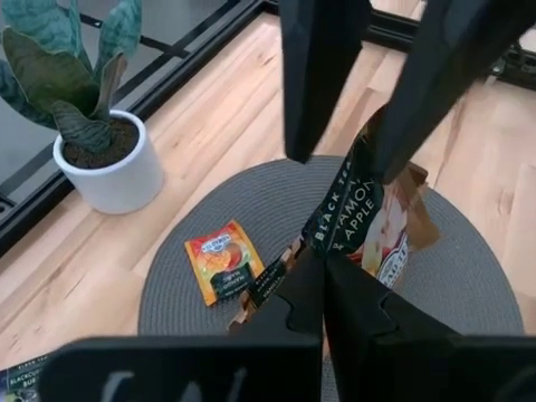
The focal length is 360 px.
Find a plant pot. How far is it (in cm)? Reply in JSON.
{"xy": [116, 188], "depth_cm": 37.7}
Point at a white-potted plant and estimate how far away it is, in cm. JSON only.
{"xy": [57, 88], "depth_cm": 27.7}
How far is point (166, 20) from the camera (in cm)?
219.8
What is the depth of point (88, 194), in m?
0.385
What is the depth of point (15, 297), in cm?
35.5
